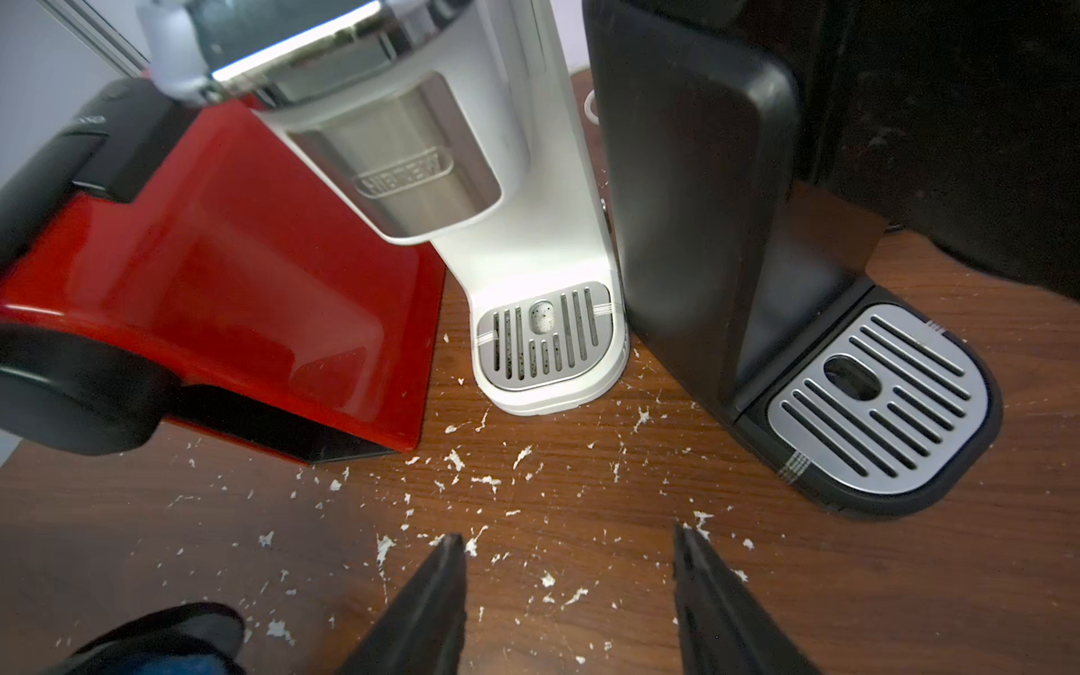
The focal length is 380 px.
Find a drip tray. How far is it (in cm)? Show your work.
Location: (541, 338)
Edge pixels: (479, 357), (612, 321)
Size in pixels = √((612 − 479)² + (357 − 321)²) = 138 px
Actual size ≈ 10.2 cm
Distance from the camera = focal length × actual size / size in pixels = 380 × 10.2 / 138 = 28.1 cm
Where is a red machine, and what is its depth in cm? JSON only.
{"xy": [215, 303], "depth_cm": 18.1}
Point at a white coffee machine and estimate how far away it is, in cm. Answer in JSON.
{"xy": [418, 97], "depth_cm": 10.3}
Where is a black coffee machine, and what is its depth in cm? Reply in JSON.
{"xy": [913, 106], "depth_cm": 7.1}
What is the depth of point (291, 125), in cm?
10.2
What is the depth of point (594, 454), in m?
0.251
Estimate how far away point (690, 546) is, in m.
0.085
